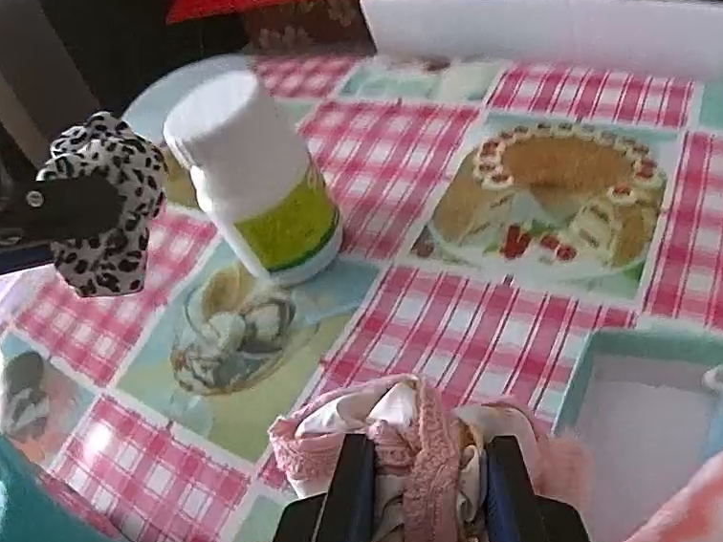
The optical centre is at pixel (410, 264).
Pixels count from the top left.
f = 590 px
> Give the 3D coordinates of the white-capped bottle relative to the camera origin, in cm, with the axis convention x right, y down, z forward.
[-7.1, -4.8, 24.7]
